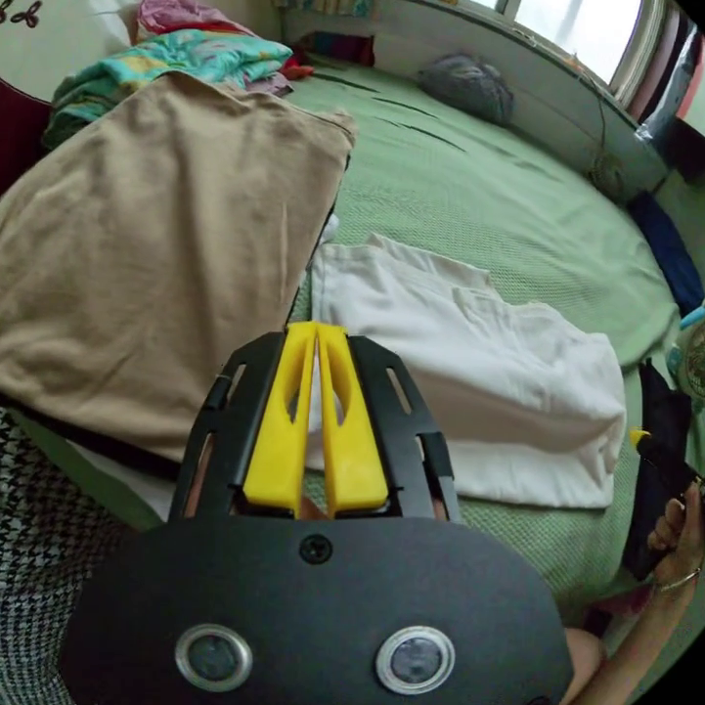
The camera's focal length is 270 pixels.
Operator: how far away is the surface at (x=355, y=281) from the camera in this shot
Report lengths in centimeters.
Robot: 27.9 cm
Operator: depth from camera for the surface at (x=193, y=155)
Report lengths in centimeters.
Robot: 14.5 cm
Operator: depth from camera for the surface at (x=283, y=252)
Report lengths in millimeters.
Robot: 182 mm
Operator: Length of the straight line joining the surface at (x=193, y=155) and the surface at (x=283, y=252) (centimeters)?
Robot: 10.3 cm
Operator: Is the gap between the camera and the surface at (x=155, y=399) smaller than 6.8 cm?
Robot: no
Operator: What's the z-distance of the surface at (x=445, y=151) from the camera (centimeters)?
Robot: 49.1 cm
